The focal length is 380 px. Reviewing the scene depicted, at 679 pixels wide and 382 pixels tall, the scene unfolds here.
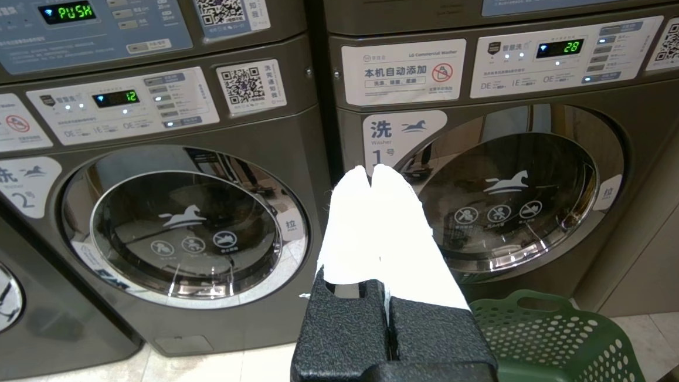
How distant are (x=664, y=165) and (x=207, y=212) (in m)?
1.00

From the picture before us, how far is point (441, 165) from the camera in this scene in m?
0.76

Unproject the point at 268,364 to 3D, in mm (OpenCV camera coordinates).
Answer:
(-230, 556, 1220)

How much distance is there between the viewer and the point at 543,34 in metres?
0.57

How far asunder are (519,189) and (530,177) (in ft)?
0.12

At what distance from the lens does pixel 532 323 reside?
3.370ft

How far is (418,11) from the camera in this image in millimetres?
544

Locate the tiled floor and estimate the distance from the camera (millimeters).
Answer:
(226, 374), 1205 millimeters

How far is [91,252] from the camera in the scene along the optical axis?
0.85 metres

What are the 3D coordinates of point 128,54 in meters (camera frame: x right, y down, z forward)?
(-0.314, -0.202, 0.561)

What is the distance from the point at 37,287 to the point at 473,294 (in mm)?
1146

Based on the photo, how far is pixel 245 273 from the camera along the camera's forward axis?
988 millimetres

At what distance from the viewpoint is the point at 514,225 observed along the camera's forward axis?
0.91m

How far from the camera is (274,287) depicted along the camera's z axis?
1.01m

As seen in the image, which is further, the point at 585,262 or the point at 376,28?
the point at 585,262

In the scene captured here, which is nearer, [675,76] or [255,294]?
[675,76]

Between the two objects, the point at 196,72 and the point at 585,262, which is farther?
the point at 585,262

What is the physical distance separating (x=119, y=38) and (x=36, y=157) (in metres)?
0.30
